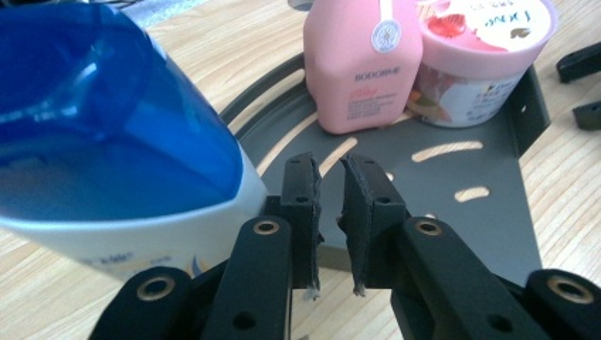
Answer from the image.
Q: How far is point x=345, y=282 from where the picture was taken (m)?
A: Depth: 0.185 m.
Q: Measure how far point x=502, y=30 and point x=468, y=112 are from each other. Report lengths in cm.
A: They're about 5.6 cm apart.
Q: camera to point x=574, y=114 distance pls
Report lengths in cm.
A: I'd estimate 23.0 cm.
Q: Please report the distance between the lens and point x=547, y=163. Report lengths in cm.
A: I'd estimate 22.3 cm.
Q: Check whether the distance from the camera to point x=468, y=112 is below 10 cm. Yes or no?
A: No.
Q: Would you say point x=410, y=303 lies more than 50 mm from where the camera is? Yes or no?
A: Yes.
